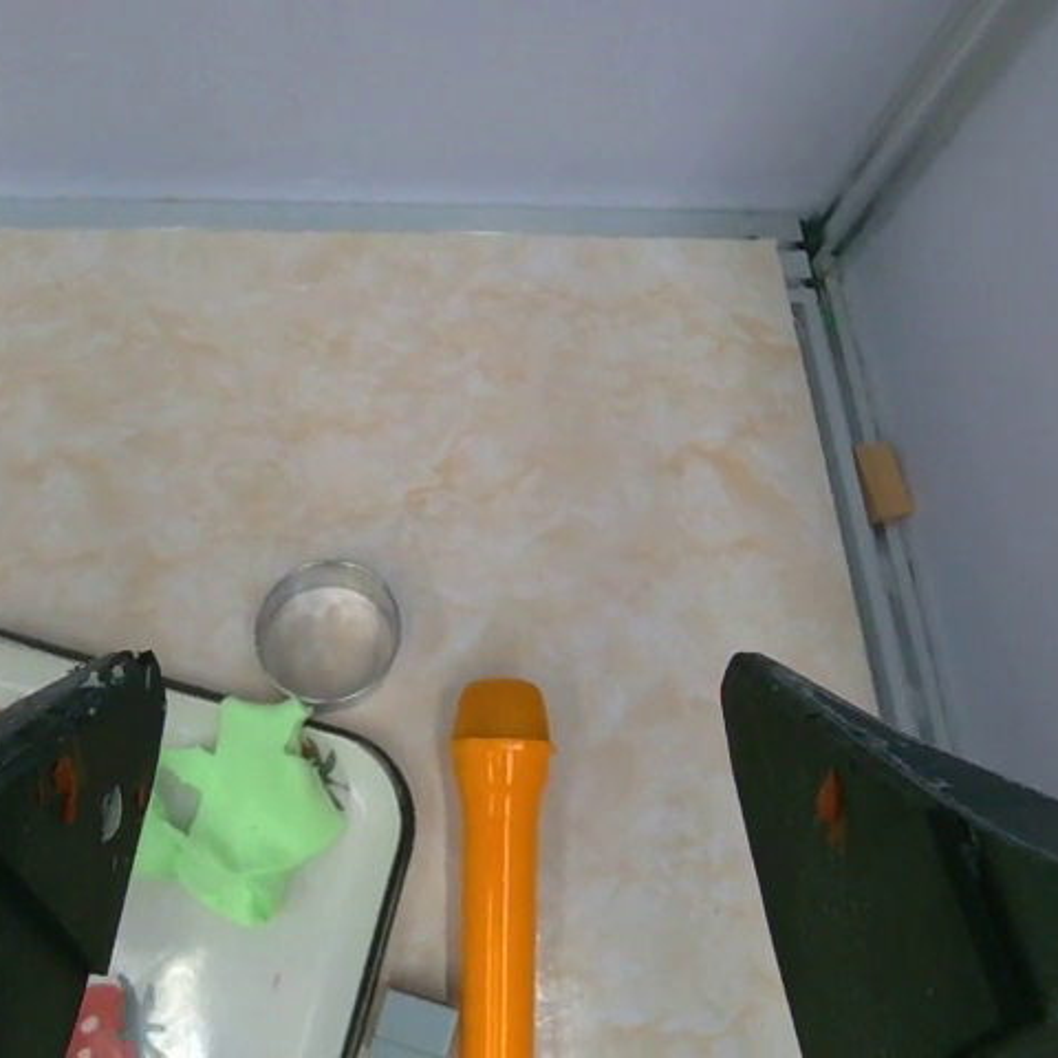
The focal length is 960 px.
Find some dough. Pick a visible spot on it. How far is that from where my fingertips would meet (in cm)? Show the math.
Where the fingertips would meet: pixel (435, 667), depth ≈ 14.9 cm
Dough: pixel (239, 814), depth ≈ 43.2 cm
Forward = object depth - fingertip depth = 43.2 - 14.9 = 28.3 cm
Right of the fingertips ≈ -9.7 cm
Down from the fingertips ≈ 10.6 cm
Straight-line distance = √(forward² + right² + down²) = √(28.3² + (-9.7)² + 10.6²) = 31.7 cm
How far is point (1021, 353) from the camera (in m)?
0.482
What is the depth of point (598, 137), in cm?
55.7
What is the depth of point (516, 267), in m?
0.584
